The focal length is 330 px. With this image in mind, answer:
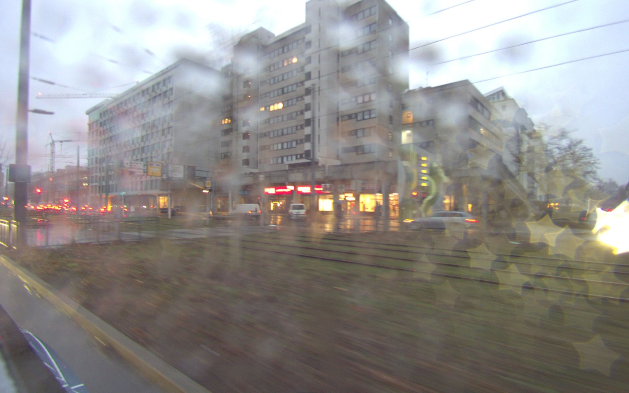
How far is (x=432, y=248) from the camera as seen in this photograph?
12.3 metres

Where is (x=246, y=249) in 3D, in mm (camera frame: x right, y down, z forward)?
(-2250, 1878, 11722)

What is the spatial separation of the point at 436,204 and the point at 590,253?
2281 cm

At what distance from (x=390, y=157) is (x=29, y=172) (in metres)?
50.7

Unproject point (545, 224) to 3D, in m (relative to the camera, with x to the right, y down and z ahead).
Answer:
(21.75, 2.63, 30.18)

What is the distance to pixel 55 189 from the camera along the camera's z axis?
57877mm

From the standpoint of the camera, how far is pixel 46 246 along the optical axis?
10.7 metres

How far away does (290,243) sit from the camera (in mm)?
14167

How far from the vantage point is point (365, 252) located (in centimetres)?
1119

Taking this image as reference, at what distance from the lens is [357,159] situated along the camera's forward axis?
178 ft

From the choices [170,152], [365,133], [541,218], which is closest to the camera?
[541,218]

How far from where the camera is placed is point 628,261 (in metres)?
9.46

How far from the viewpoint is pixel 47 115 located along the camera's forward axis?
38.2ft

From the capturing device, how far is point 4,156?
914 inches

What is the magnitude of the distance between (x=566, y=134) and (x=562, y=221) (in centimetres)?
974

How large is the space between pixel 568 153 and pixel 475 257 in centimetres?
2937

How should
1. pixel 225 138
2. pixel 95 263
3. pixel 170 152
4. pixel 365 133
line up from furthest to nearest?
pixel 225 138 → pixel 365 133 → pixel 170 152 → pixel 95 263

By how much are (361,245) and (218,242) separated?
20.0 ft

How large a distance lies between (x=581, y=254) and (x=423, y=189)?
23.7 m

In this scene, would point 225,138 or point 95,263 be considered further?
point 225,138

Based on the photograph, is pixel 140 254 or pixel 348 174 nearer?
pixel 140 254

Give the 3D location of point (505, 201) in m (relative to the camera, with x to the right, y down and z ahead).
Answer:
(26.02, 0.75, 43.30)

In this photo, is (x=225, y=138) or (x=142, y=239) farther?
(x=225, y=138)
